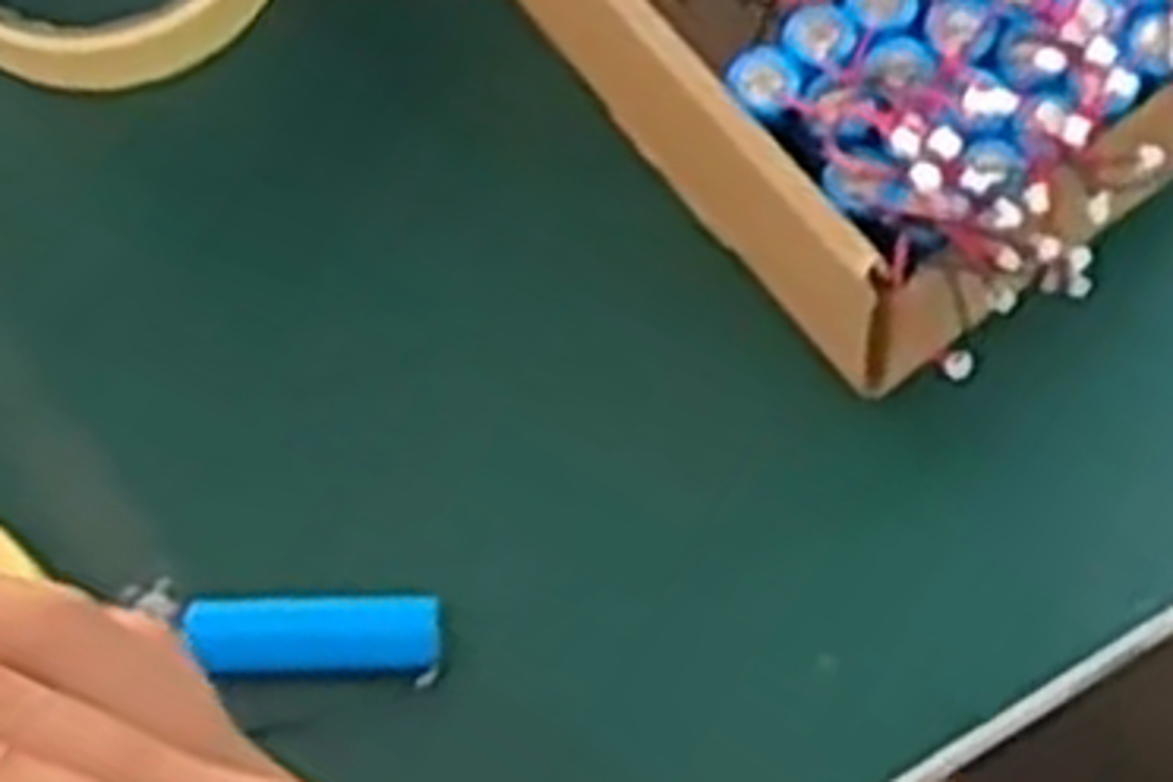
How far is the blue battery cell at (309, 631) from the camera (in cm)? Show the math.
Opposite edges: (183, 638), (443, 636)
Physical size ≈ 5.0 cm
Size in pixels = √((443 − 183)² + (638 − 636)²) = 260 px
Focal length ≈ 2220 px
Distance = focal length × physical size / size in pixels = 2220 × 5.0 / 260 = 42.7 cm
